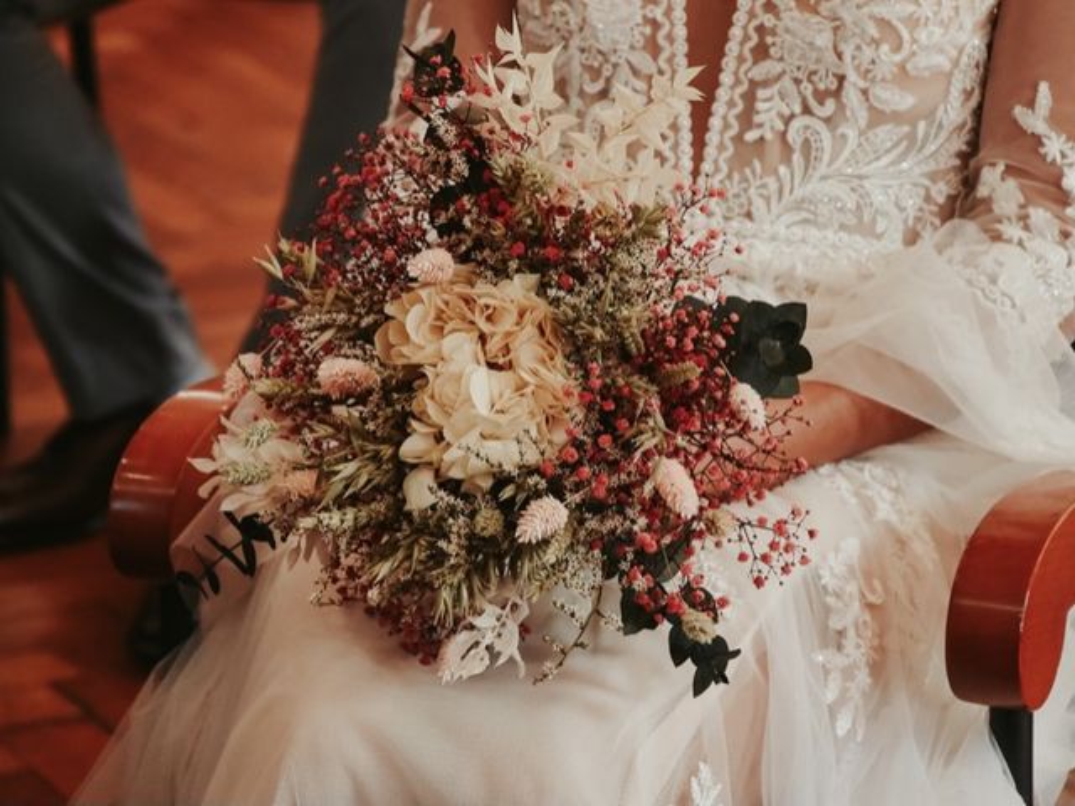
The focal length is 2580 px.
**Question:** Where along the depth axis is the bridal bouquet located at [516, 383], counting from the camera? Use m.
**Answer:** Looks like 1.45 m.

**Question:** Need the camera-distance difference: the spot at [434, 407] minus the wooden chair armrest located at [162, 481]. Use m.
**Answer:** Approximately -0.23 m.

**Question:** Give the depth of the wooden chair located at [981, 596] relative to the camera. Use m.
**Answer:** 1.51 m or so.

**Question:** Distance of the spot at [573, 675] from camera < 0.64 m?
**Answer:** no

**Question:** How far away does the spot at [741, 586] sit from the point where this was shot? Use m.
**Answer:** 1.61 m from the camera.

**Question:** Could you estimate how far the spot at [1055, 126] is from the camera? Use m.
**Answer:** The spot at [1055, 126] sits about 1.75 m away.

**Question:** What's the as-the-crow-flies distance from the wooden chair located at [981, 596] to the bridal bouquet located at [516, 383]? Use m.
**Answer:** Best guess: 0.30 m.

